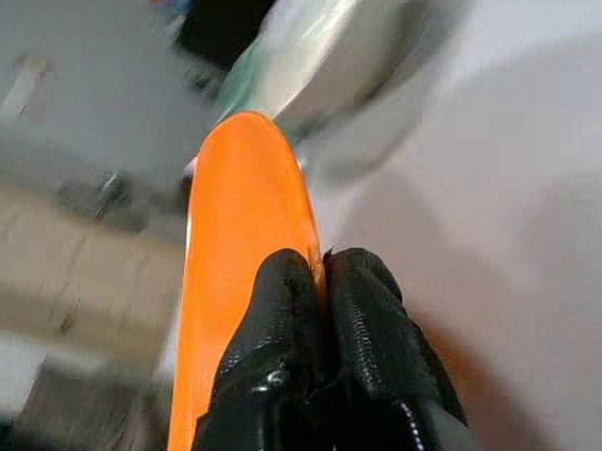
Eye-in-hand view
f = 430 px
measured depth of the plate located at <237, 215> - 199 mm.
camera depth of point <471, 265> - 181 mm.
closest to lens, point <408, 180> or point <321, 146> - Point <408, 180>.
viewer distance to point <345, 138> - 343 mm.
point-to-point distance point <370, 265>–point <408, 180> - 173 mm.
point <274, 305> camera depth - 72 mm.
the plate located at <237, 215> → point <274, 305> length - 131 mm.
